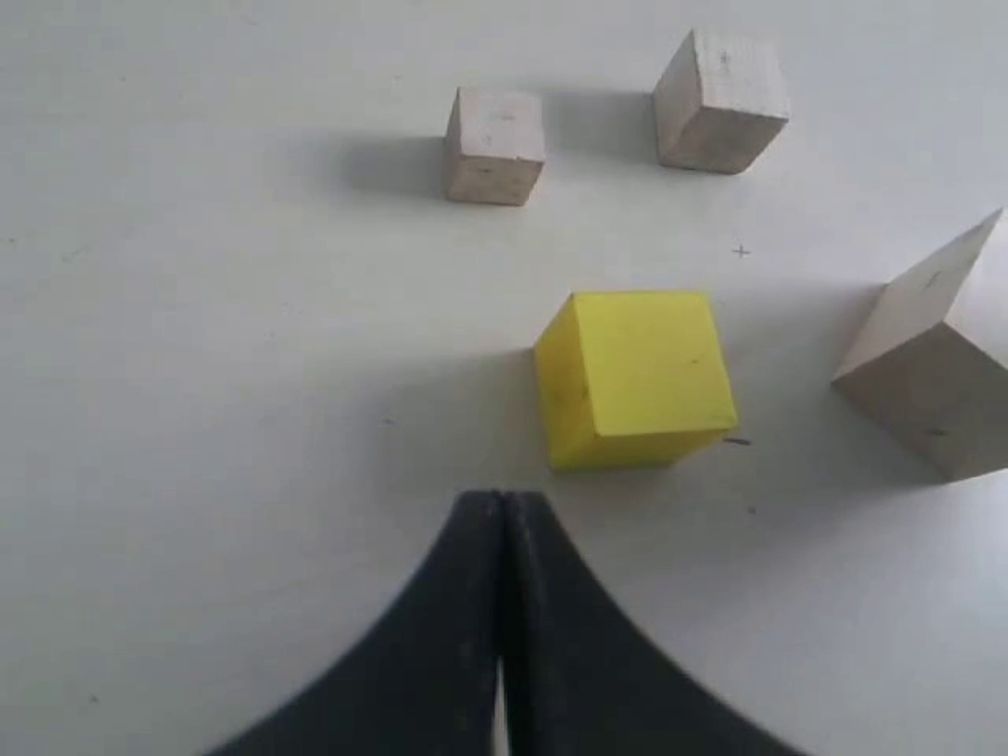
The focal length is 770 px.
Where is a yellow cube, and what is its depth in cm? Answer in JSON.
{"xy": [635, 389], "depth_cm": 29.6}
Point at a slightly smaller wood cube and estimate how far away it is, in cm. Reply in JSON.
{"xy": [495, 142], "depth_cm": 35.5}
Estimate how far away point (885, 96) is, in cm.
48.0
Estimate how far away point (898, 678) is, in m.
0.340
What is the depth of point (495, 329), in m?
0.361
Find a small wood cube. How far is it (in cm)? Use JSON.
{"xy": [722, 109], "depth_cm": 37.8}
